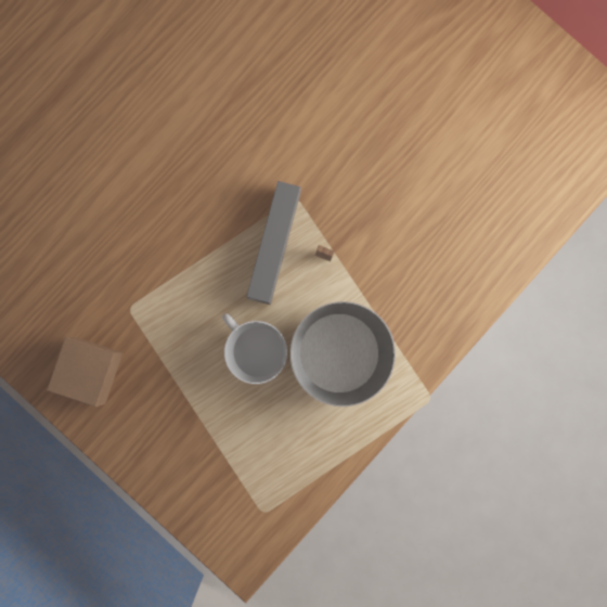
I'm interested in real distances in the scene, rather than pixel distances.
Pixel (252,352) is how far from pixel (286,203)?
223 mm.
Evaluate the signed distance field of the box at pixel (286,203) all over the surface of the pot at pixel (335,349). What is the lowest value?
54 mm.
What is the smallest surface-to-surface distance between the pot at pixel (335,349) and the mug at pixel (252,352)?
5 mm.
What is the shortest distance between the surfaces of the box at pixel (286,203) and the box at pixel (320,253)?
44 mm.
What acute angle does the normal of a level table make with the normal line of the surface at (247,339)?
0°.
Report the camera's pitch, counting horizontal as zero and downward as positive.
87°.
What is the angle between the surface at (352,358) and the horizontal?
0°.
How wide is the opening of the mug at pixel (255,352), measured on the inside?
83 mm.
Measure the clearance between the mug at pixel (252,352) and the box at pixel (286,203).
29 mm.
